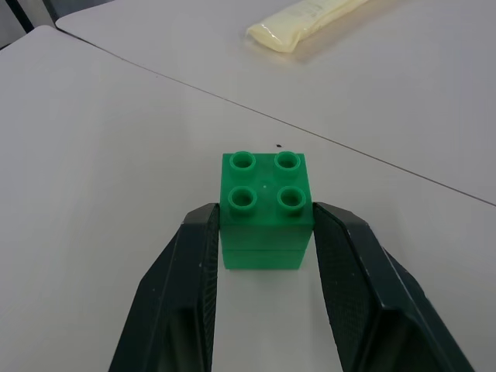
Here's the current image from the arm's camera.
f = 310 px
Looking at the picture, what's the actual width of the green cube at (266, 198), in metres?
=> Roughly 0.029 metres.
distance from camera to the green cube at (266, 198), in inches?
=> Roughly 3.9 inches.
